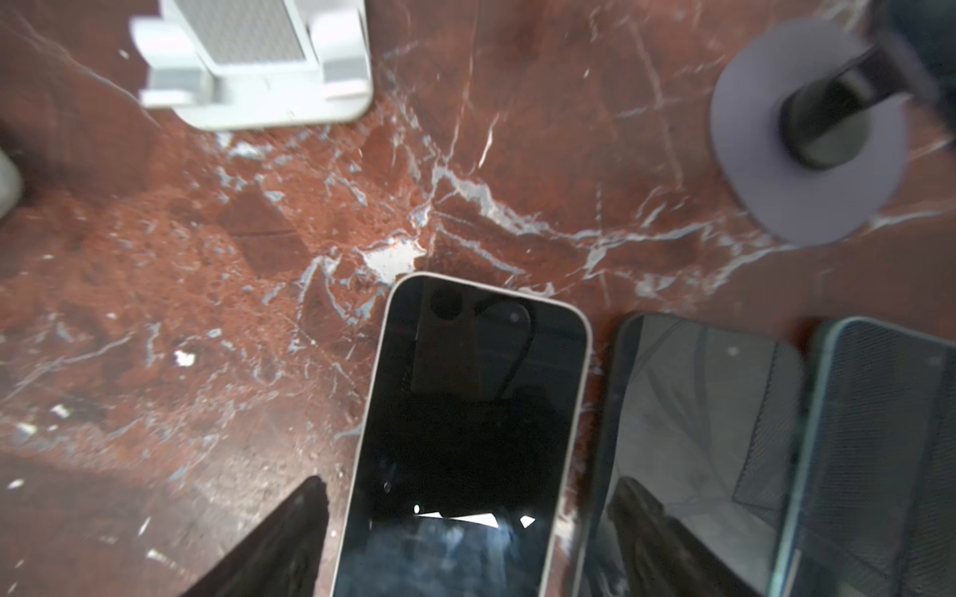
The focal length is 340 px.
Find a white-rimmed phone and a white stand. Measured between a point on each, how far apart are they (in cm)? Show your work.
White-rimmed phone: pixel (465, 438), depth ≈ 11.7 cm
White stand: pixel (259, 67), depth ≈ 10.7 cm
Offset across the image ≈ 13.2 cm
Depth offset = 11.7 - 10.7 = 1.0 cm
Straight-line distance = √(offset across the image² + depth offset²) = √(13.2² + 1.0²) = 13.2 cm
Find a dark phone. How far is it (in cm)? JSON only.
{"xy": [694, 454], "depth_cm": 12.2}
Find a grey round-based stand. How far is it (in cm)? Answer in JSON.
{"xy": [750, 171], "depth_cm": 13.3}
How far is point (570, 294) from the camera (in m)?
0.128
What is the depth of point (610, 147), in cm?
13.0
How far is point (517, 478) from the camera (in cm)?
11.7
